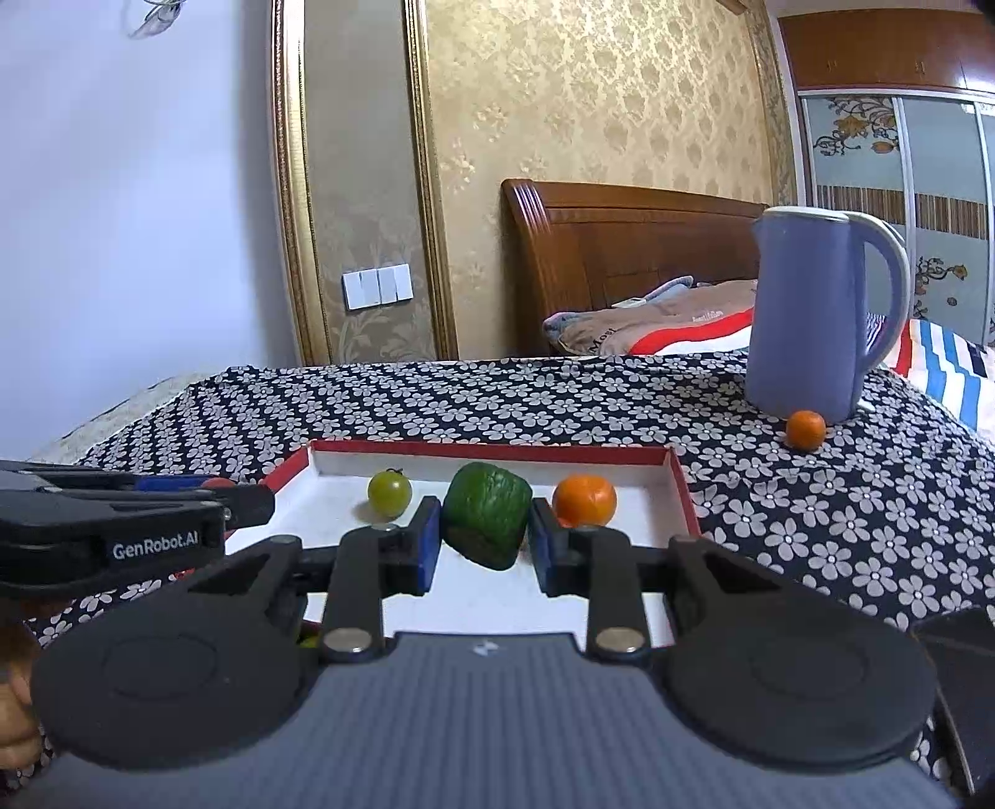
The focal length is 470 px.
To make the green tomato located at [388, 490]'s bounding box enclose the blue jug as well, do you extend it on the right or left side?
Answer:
Right.
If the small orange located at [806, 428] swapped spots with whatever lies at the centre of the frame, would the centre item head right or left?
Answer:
Right.
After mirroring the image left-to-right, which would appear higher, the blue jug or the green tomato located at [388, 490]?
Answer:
The blue jug.
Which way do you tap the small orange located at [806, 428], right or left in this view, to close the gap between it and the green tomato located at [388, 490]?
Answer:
Left.
